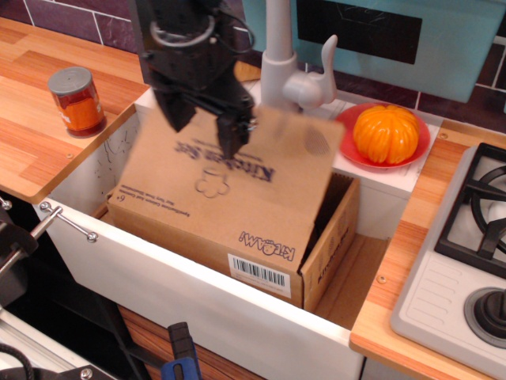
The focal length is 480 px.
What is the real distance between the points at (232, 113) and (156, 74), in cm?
7.4
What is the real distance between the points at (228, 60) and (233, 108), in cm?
3.7
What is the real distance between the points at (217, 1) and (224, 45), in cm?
3.9
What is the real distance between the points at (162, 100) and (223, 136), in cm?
6.1
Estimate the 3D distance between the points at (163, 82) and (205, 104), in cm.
4.1
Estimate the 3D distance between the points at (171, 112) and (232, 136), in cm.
6.8
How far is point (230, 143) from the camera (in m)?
0.360
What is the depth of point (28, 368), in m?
0.259
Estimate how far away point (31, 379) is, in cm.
25.5
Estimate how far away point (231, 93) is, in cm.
33.7
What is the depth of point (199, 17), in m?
0.302
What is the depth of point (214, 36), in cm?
32.2
